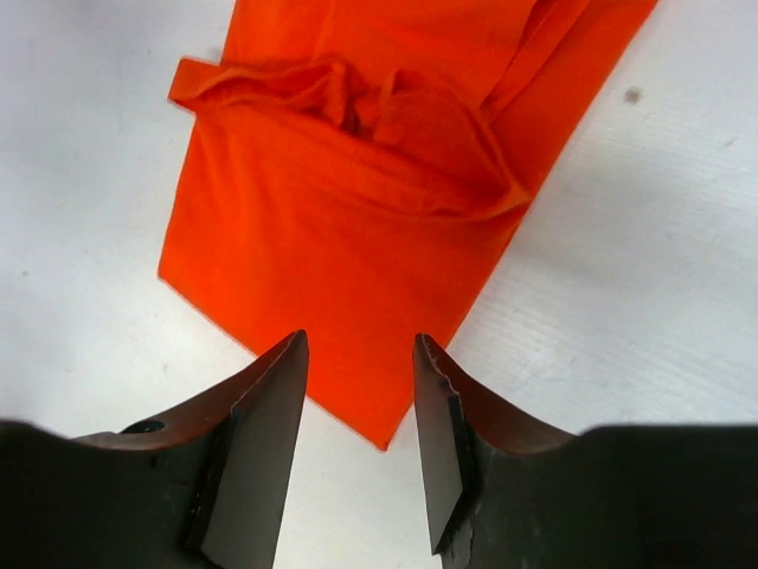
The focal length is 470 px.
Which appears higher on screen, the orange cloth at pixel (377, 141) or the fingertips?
the orange cloth at pixel (377, 141)
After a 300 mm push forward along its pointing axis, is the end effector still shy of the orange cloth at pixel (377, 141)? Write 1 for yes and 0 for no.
0
